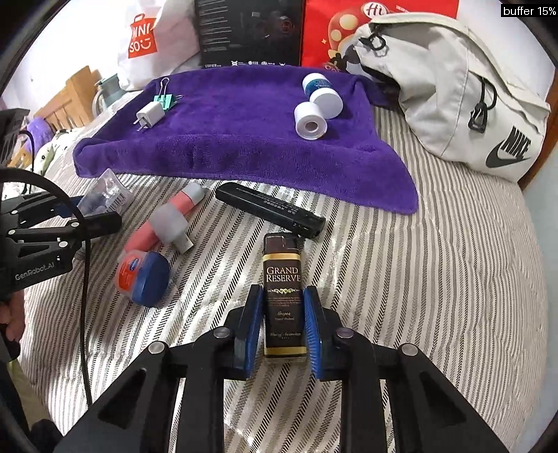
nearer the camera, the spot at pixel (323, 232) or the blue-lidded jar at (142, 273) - The blue-lidded jar at (142, 273)
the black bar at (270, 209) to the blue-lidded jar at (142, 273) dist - 9.3cm
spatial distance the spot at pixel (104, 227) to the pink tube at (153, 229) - 5.5cm
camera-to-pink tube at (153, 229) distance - 12.9cm
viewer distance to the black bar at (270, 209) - 14.2cm
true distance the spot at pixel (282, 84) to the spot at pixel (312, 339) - 31.6cm
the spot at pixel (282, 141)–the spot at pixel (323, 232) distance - 7.1cm
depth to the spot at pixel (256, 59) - 29.1cm
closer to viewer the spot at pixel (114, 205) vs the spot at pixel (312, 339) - The spot at pixel (312, 339)
